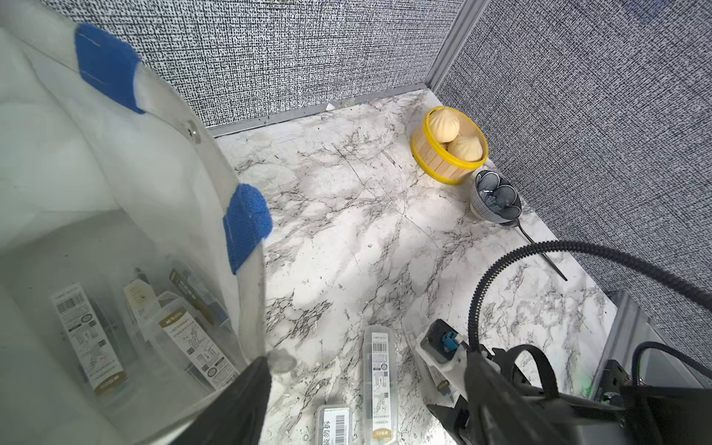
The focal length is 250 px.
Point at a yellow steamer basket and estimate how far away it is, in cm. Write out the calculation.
Position in the image: (448, 170)
Endpoints: (423, 120), (473, 170)
Span in the image = sqrt((473 - 423)^2 + (170 - 120)^2) = 71 px
Actual span ≈ 14.1 cm
Distance from the camera = focal length * actual span / span in the image = 250 * 14.1 / 71 = 49.6 cm
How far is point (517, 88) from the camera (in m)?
0.62
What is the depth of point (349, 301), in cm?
36.4
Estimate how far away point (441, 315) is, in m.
0.41
